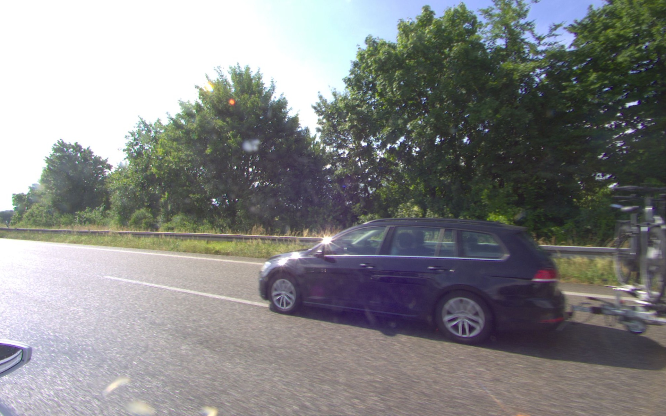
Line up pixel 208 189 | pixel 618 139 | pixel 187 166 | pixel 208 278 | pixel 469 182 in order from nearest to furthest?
1. pixel 208 278
2. pixel 618 139
3. pixel 469 182
4. pixel 208 189
5. pixel 187 166

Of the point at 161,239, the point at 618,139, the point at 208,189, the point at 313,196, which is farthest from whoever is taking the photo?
the point at 208,189

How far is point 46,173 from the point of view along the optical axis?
33.6 m

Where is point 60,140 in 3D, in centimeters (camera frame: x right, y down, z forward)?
(-2678, -701, 3339)

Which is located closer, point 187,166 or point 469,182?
point 469,182

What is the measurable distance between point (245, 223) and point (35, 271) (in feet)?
30.8

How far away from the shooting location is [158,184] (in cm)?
2971

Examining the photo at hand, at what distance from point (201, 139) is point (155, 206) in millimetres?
9517

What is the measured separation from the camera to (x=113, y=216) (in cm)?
2508

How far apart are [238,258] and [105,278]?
4860 millimetres

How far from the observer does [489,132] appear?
12007 mm

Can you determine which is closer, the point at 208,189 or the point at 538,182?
the point at 538,182

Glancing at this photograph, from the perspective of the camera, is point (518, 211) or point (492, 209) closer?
point (518, 211)

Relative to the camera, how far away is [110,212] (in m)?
29.5

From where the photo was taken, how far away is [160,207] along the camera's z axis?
1019 inches

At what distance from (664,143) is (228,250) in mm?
14935

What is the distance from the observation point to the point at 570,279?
3.62 meters

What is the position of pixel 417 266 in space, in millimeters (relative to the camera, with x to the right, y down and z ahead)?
(1041, 622, 4203)

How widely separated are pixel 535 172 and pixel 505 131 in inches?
69.9

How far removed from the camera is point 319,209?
1558 cm

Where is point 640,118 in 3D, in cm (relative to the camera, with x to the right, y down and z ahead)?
(904, -270, 1002)

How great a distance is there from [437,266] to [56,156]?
1644 inches

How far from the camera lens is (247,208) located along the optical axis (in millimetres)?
18491
